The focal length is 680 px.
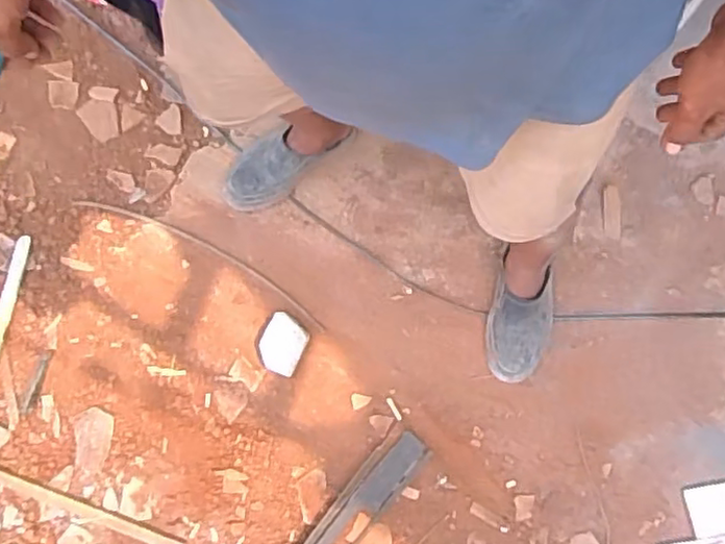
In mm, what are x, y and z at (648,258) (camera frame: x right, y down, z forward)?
(532, -27, 1258)

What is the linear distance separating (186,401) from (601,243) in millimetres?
811

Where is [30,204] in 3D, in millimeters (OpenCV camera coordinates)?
(-624, -128, 1265)

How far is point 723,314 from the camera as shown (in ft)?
4.059

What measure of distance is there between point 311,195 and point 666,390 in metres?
0.734

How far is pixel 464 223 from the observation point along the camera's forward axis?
1.249 meters

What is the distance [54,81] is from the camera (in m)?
1.301

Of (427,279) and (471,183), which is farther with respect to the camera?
(427,279)

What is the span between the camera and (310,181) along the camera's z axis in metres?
1.267

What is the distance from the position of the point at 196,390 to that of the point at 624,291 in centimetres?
80.1

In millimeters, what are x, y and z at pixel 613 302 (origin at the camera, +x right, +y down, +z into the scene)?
(459, 54, 1242)

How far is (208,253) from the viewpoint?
1.257m

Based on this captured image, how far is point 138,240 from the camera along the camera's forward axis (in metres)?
1.262

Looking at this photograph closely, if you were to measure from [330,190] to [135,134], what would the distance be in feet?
1.300

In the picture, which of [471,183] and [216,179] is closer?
[471,183]

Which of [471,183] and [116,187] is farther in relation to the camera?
[116,187]

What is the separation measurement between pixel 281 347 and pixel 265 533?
1.030 feet

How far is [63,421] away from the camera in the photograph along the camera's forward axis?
3.994ft

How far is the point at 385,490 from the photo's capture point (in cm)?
118.1

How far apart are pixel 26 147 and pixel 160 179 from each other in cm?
26.5

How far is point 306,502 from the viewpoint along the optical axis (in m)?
1.181
